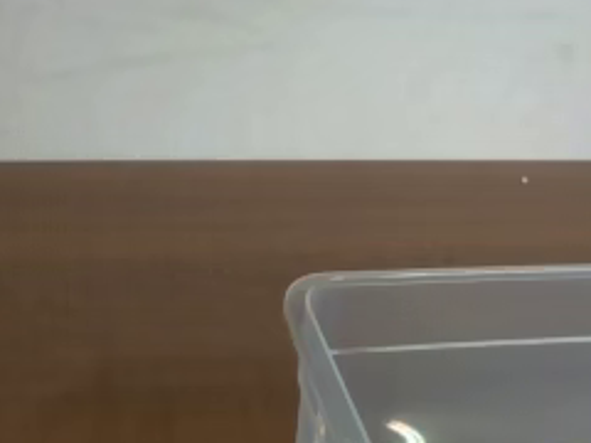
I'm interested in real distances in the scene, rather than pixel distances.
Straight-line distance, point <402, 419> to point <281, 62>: 0.357 m.
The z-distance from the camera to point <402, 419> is 0.330 m.
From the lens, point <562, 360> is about 0.337 m away.
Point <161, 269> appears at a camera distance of 0.481 m.
